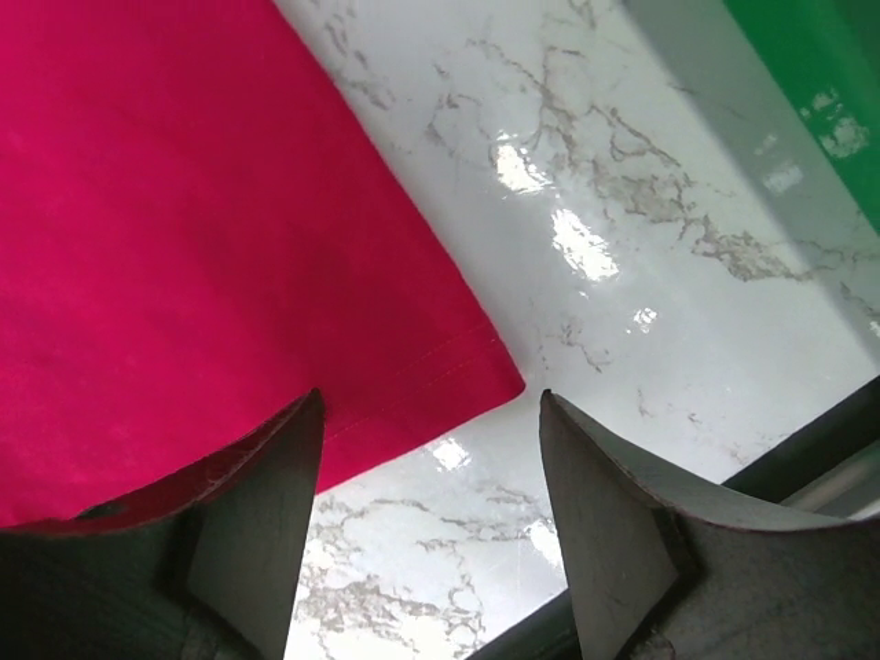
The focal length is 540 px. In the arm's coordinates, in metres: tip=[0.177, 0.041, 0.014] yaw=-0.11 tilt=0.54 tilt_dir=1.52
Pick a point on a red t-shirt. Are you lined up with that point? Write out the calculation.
Red t-shirt: pixel (206, 234)
Spot straight below the gripper: (431, 398)
Gap right in the picture: about -0.058 m
Gap up in the picture: about 0.047 m
Picture right, in the arm's axes = (cos(yaw), sin(yaw)) = (cos(-0.11), sin(-0.11)) = (0.994, -0.110)
Picture up, in the arm's axes = (-sin(yaw), cos(yaw)) = (0.110, 0.994)
Move = gap right * picture right + gap up * picture up = -0.058 * (0.994, -0.110) + 0.047 * (0.110, 0.994) = (-0.052, 0.053) m
New position = tip + move = (0.177, 0.041) + (-0.052, 0.053) = (0.125, 0.094) m
Distance to move = sqrt((-0.052)^2 + 0.053^2) = 0.074 m
Lined up (within 0.02 m)? 0.074 >= 0.02, so no
